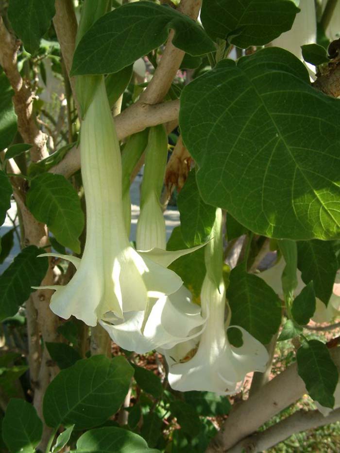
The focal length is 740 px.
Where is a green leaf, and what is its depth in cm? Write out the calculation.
Pixel: (87, 392)
Opposite edges: (44, 417), (130, 366)
Apparent size = sqrt((130 - 44)^2 + (417 - 366)^2) = 100 px
Physical size ≈ 12.0 cm
Depth = focal length * physical size / apparent size = 740 * 12.0 / 100 = 88.8 cm
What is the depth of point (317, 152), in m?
0.545
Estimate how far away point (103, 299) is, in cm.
60.8
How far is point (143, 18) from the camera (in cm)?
61.8
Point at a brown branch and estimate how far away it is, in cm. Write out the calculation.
Pixel: (125, 128)
Opposite edges: (50, 171), (178, 100)
Apparent size = sqrt((178 - 50)^2 + (171 - 100)^2) = 146 px
Physical size ≈ 14.2 cm
Depth = focal length * physical size / apparent size = 740 * 14.2 / 146 = 72.0 cm
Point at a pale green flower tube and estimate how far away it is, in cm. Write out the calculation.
Pixel: (107, 233)
Opposite edges: (101, 79), (116, 316)
Apparent size = sqrt((116 - 101)^2 + (316 - 79)^2) = 237 px
Physical size ≈ 20.0 cm
Depth = focal length * physical size / apparent size = 740 * 20.0 / 237 = 62.4 cm
